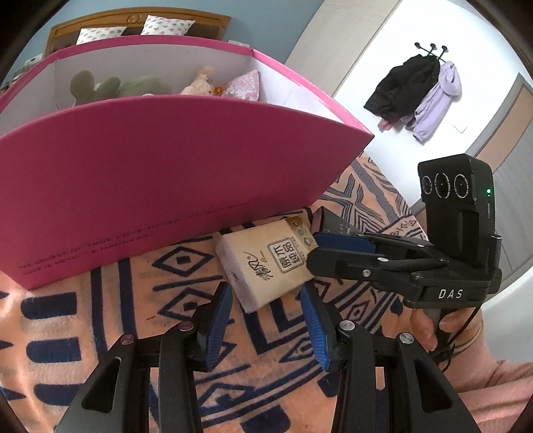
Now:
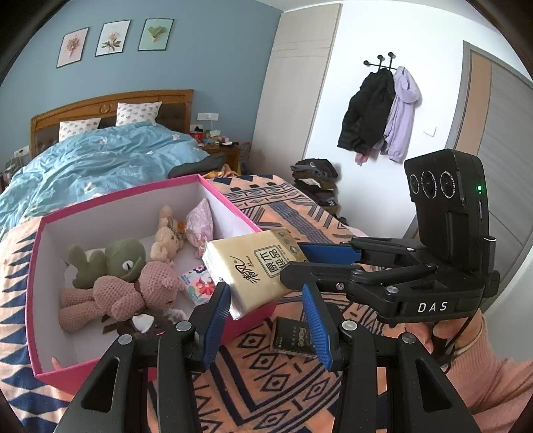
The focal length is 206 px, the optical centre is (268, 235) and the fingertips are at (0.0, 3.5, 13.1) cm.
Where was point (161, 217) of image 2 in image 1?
[200, 73]
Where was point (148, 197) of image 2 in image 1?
[189, 52]
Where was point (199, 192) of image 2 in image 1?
[249, 65]
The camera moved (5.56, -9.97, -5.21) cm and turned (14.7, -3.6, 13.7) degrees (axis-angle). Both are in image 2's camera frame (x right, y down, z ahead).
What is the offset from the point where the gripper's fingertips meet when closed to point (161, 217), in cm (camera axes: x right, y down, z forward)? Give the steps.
In image 1: (200, 73)
Lens distortion: too large to triangulate
Depth by eye: about 30.6 cm
Right of the camera: about -17.6 cm
Down from the camera: about -2.9 cm
From the fingertips = (right, down, depth) - fingertips = (-17.6, -2.9, 30.6) - (0.0, 3.5, 13.1) = (-17.6, -6.4, 17.5) cm
Between the fingers? no
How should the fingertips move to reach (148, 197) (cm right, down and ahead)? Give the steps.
In image 1: (189, 52)
Lens distortion: too large to triangulate
Depth by eye: about 28.6 cm
Right of the camera: about -19.1 cm
Down from the camera: about -6.0 cm
From the fingertips = (right, down, depth) - fingertips = (-19.1, -6.0, 28.6) - (0.0, 3.5, 13.1) = (-19.1, -9.5, 15.5) cm
Between the fingers? no
